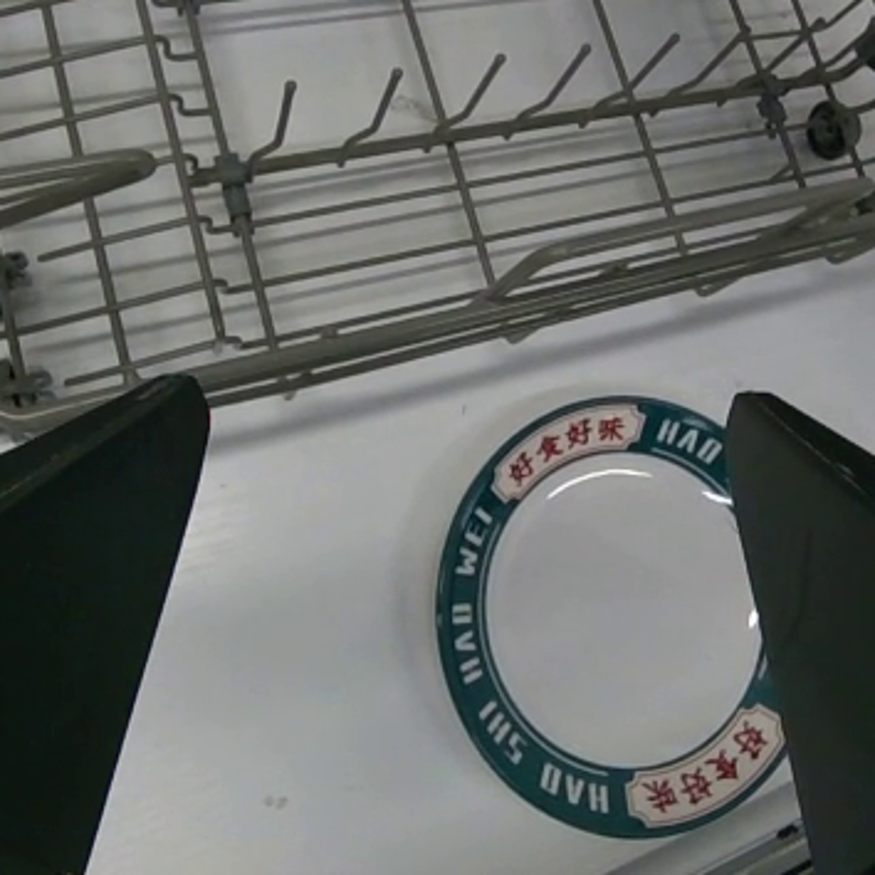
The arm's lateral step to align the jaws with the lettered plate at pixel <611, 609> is 0.06m to the right.
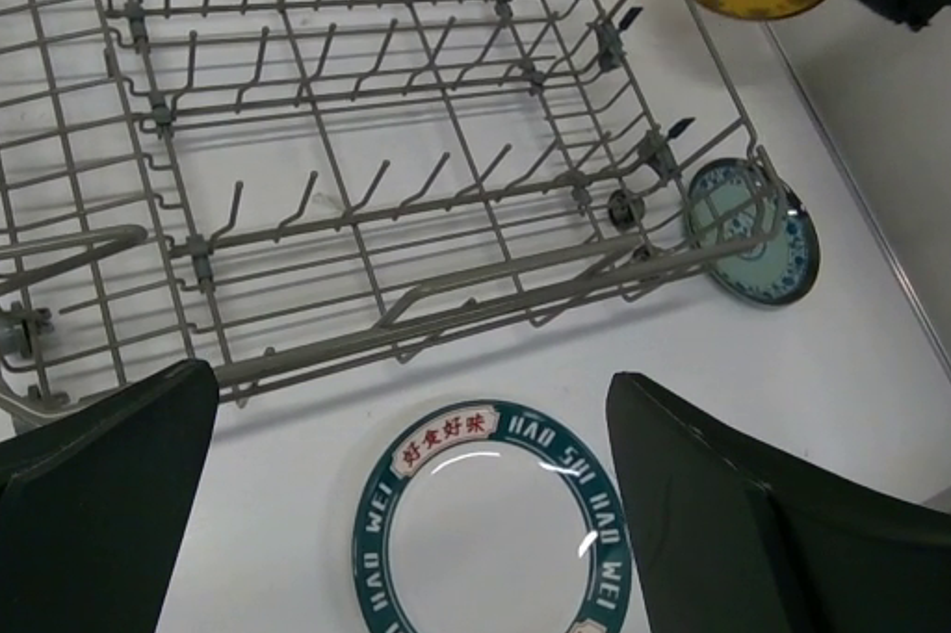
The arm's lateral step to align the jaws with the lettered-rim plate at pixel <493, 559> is 0.04m to the right.
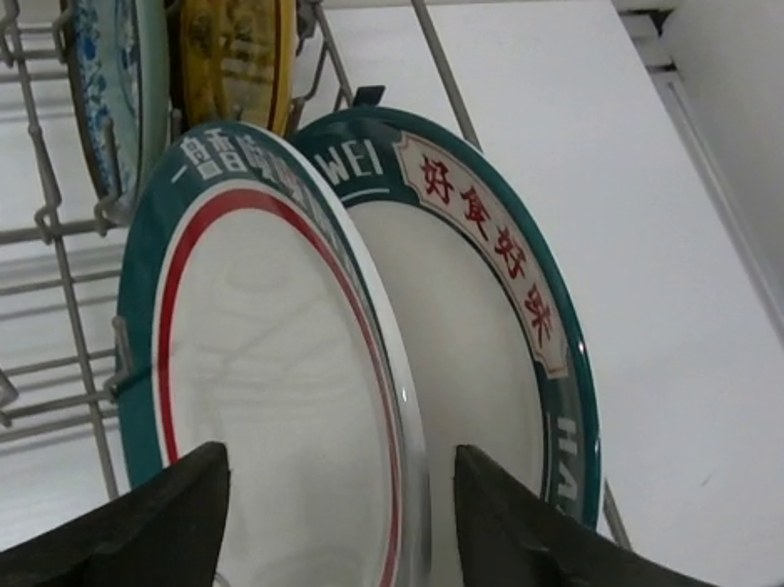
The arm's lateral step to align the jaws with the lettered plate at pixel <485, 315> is 0.04m to the right.
